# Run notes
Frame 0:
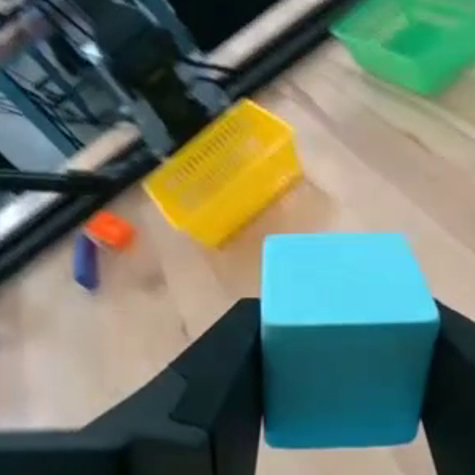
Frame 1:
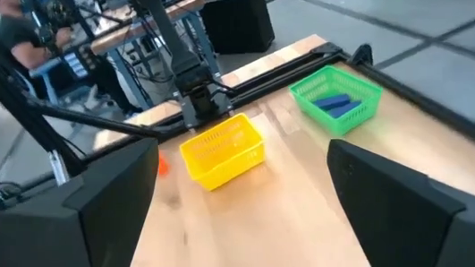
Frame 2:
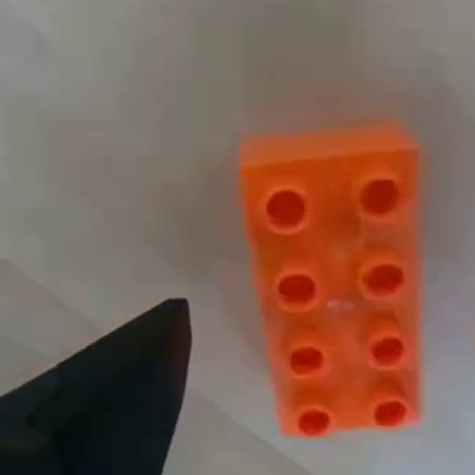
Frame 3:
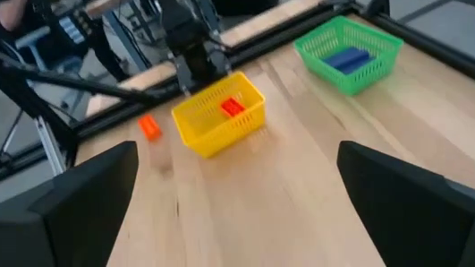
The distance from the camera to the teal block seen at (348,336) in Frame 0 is 8.6 centimetres.
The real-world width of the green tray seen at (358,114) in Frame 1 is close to 12.7 centimetres.
